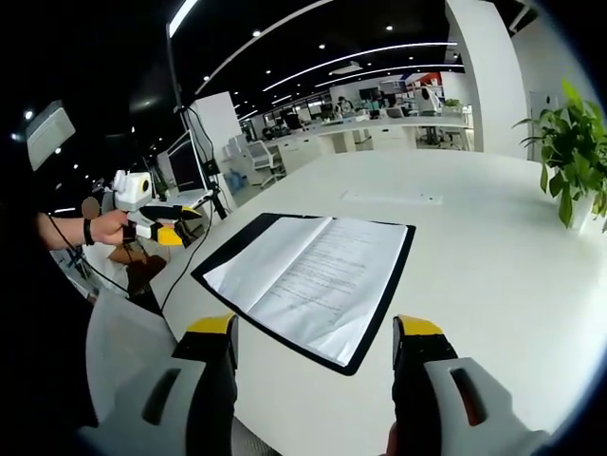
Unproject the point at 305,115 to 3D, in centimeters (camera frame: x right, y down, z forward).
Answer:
(-16.0, -334.0, 506.0)

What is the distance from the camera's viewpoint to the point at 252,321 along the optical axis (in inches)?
11.83

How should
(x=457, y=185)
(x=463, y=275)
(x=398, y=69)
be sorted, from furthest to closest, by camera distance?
(x=398, y=69)
(x=457, y=185)
(x=463, y=275)

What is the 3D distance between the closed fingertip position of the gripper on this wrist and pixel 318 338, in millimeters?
138

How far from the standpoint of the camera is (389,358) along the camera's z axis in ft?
0.636

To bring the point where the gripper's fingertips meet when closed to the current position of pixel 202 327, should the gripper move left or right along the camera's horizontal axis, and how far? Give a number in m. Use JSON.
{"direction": "left", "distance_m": 0.058}

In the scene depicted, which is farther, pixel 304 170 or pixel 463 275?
pixel 304 170

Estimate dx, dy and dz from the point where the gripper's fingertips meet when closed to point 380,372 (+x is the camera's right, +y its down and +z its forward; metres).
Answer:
(0.077, 0.103, 0.057)

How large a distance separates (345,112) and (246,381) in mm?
5765

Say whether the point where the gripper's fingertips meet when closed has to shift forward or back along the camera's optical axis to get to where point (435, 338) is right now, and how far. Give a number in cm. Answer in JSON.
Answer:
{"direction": "back", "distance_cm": 5.6}

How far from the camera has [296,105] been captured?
199.34 inches

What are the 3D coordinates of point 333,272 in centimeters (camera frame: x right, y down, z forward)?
(3.8, 6.9, 33.9)

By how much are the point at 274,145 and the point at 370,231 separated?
10.430 feet

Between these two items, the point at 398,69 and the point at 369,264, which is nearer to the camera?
the point at 369,264

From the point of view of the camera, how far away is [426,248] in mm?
327

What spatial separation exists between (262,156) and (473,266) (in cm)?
349.6

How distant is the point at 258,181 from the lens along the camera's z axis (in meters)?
3.711

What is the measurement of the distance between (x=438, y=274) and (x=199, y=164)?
73.5 cm

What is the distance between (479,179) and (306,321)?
2.222ft

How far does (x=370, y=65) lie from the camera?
4.240 meters

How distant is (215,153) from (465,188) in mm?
4538

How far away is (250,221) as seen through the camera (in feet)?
2.125

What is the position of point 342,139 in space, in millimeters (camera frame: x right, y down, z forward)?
(534, -1579, 3127)

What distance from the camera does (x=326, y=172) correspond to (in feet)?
2.892

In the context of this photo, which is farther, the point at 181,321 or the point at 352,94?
the point at 352,94

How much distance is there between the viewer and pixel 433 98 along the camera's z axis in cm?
302.0

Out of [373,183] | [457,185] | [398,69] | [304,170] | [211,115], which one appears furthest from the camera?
[398,69]
